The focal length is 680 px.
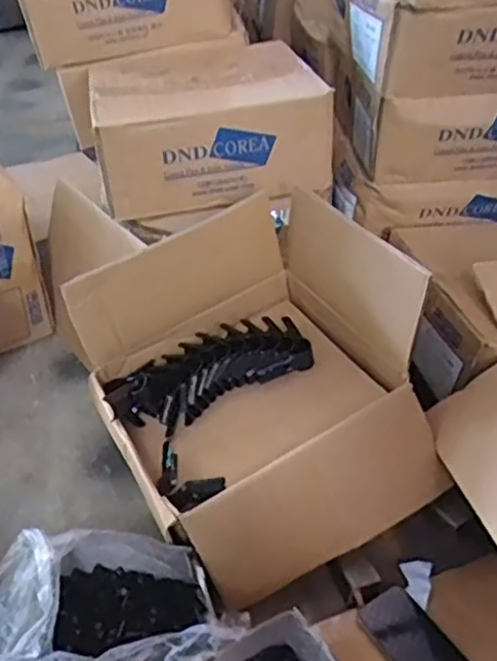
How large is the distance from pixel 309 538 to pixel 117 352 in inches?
13.82

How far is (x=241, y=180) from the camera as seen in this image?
0.971m

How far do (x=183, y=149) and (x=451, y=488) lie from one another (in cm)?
54.3

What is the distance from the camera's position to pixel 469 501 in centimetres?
76.4

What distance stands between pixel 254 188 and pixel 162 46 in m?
0.352

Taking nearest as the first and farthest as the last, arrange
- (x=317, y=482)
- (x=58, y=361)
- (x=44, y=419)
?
(x=317, y=482)
(x=44, y=419)
(x=58, y=361)

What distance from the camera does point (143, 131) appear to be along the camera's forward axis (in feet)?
2.902

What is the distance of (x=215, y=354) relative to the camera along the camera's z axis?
3.107 ft

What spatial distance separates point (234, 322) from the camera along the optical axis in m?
1.005

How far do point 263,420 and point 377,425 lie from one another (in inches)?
5.97

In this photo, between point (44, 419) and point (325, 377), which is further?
point (44, 419)

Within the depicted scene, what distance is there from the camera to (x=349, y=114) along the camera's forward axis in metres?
1.163

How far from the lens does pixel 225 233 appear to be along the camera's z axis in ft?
3.291

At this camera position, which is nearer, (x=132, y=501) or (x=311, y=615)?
(x=311, y=615)

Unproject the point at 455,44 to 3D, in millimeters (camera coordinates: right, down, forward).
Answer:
(281, -391, 942)

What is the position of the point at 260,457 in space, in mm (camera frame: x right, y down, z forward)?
(15, 158, 853)

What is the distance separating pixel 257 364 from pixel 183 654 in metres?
0.384

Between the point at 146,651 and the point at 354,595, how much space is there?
27.7cm

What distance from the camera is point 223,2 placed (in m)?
1.133

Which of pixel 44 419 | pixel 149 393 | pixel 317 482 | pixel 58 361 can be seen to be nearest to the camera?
pixel 317 482

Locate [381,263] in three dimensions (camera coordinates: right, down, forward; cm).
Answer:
(15.4, -7.8, 80.4)

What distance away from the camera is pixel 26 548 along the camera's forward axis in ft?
2.335

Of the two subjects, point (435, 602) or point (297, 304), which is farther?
point (297, 304)
